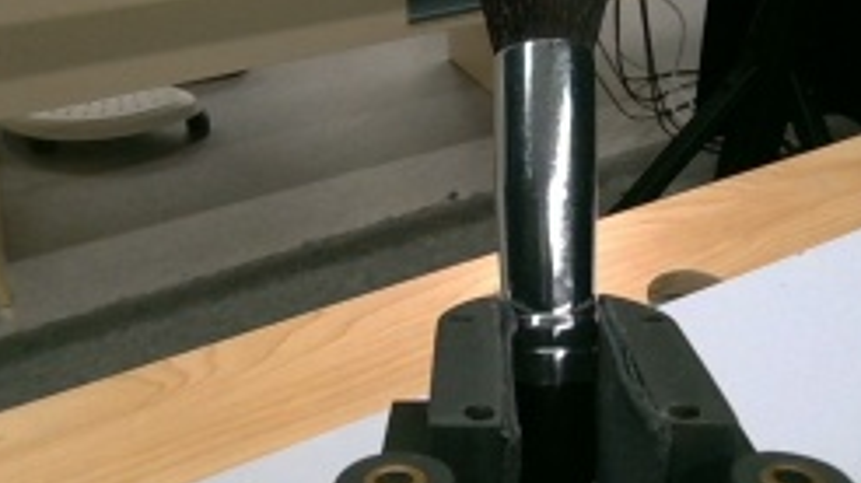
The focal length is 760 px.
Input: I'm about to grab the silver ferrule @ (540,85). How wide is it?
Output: Roughly 1.1 cm
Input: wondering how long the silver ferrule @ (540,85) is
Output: Roughly 3.9 cm
